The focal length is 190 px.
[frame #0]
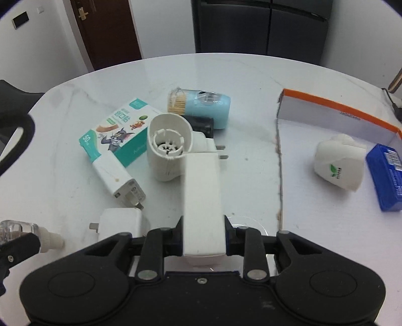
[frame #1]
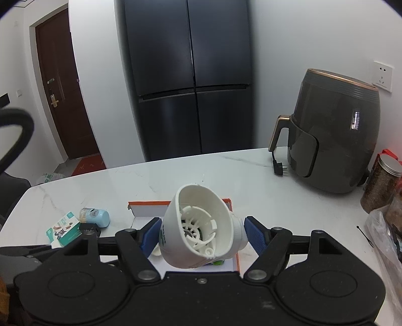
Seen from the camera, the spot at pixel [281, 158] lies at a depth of 56.1 cm.
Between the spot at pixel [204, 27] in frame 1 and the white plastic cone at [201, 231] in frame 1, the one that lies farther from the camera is the spot at pixel [204, 27] in frame 1.
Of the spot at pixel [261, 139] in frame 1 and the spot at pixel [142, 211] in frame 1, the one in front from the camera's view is the spot at pixel [142, 211] in frame 1.
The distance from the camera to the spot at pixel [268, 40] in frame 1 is 87.7 cm.
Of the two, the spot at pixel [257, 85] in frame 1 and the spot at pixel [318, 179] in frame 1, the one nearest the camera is the spot at pixel [318, 179] in frame 1.
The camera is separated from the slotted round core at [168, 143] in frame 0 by 16.8 cm.
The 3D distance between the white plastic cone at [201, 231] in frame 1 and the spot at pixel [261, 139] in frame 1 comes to 139.0 cm.
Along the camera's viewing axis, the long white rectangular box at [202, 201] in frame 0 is 10.8 cm out.
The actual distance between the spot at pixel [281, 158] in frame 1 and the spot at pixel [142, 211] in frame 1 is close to 43.8 cm.
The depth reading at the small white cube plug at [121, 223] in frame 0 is 14.4 cm.
